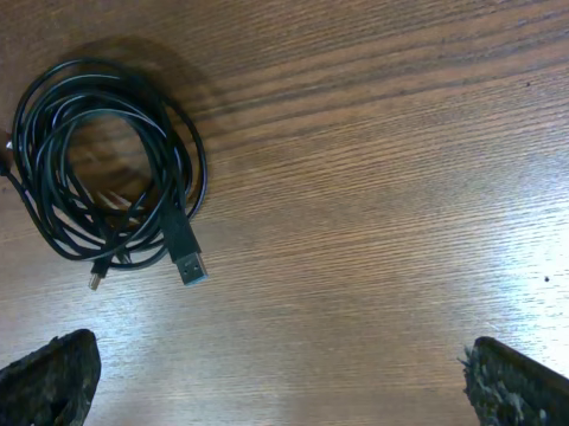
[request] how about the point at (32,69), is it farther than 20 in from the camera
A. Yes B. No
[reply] B
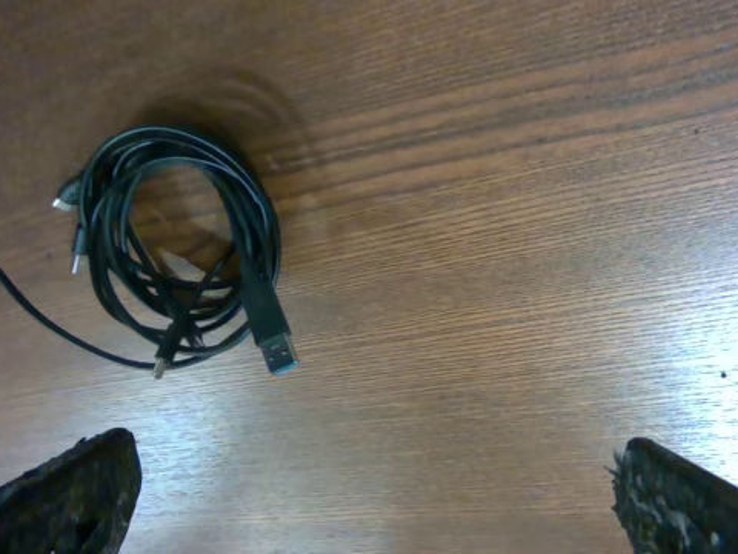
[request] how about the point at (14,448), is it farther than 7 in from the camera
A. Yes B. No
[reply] A
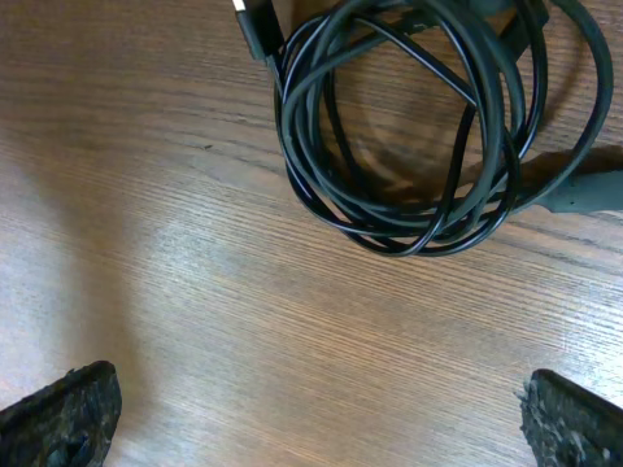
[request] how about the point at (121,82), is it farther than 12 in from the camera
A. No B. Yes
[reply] A
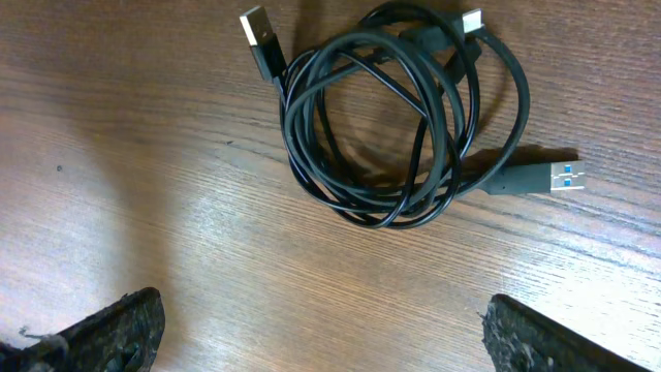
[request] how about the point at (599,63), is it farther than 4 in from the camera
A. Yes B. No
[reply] A
